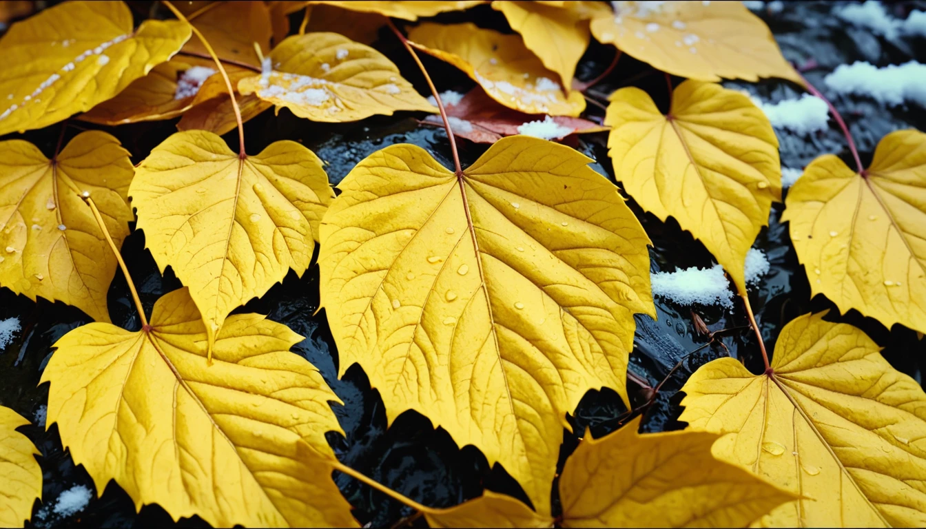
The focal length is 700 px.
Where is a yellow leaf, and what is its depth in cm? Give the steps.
Location: (485, 292)
Edge pixels: (349, 175), (624, 397)
Apparent span = sqrt((624 - 349)^2 + (397 - 175)^2) = 353 px
Real span ≈ 8.5 cm
Depth = focal length * real span / apparent span = 700 * 8.5 / 353 = 16.9 cm
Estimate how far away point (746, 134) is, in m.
0.201
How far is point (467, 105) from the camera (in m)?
0.215
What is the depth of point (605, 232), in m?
0.172
